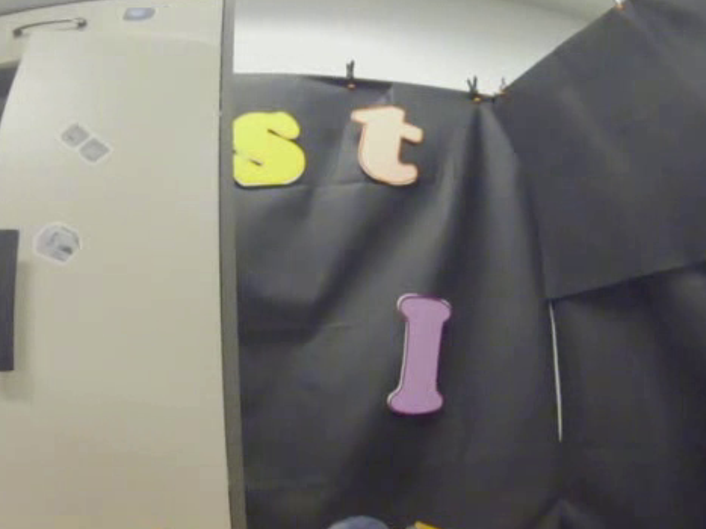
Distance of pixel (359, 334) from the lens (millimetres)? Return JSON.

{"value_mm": 1055}

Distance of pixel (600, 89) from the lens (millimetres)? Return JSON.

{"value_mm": 970}

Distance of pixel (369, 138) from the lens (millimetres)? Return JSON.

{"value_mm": 1216}

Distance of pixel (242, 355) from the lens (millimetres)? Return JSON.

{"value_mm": 997}

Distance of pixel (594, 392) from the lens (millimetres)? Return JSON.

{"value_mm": 967}

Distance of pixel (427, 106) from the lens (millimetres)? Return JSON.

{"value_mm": 1292}

